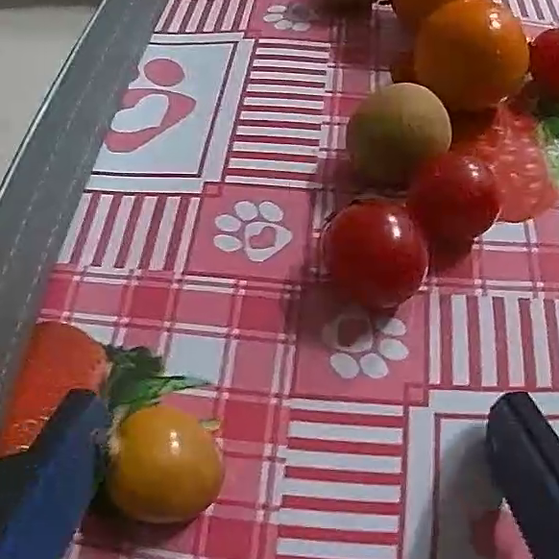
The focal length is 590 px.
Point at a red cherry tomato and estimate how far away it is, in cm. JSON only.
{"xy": [373, 244], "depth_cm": 12.5}
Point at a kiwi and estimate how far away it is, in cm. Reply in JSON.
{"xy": [399, 127], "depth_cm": 14.3}
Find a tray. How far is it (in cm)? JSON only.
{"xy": [14, 58], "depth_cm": 19.2}
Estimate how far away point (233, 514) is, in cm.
11.1
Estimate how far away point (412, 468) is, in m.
0.115
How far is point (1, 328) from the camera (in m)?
0.118
